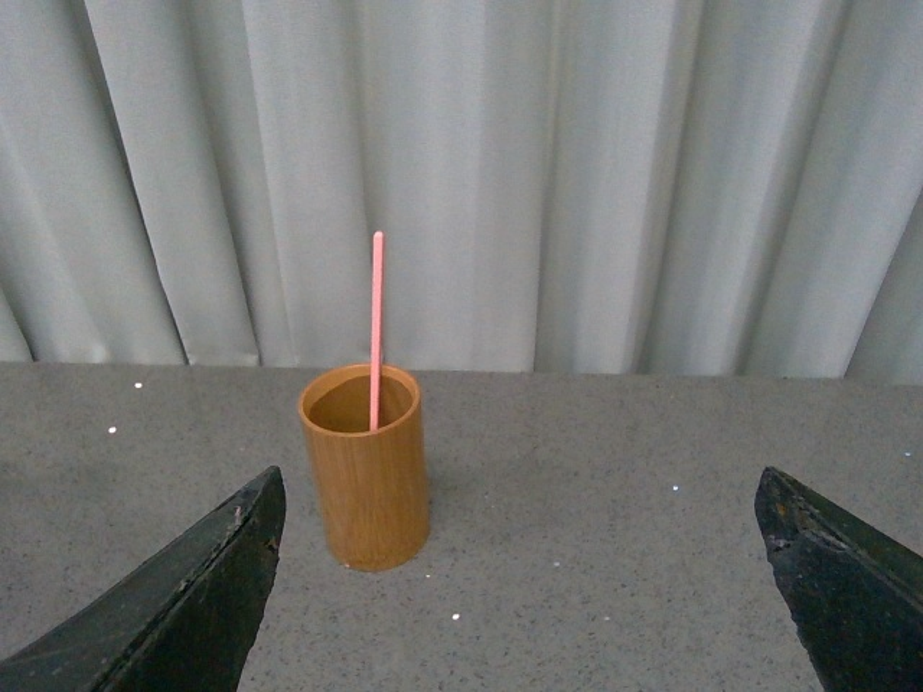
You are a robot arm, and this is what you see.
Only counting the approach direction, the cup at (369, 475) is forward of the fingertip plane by 20.4 centimetres.
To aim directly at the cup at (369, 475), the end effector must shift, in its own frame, down.
